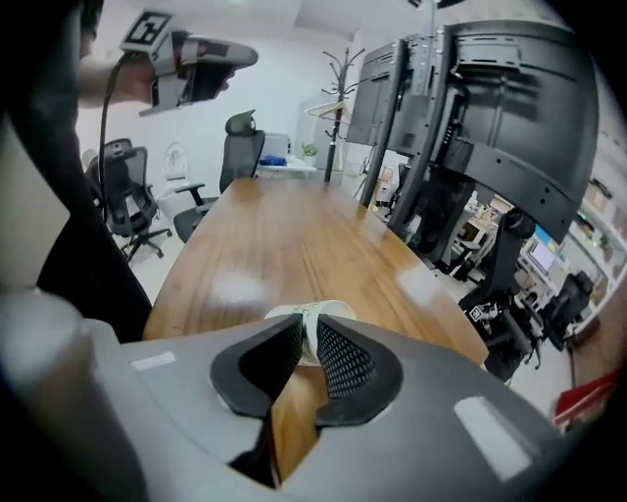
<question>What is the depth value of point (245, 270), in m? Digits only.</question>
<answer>0.248</answer>
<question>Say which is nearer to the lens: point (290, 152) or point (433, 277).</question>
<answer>point (433, 277)</answer>
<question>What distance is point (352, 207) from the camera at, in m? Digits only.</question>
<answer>0.581</answer>
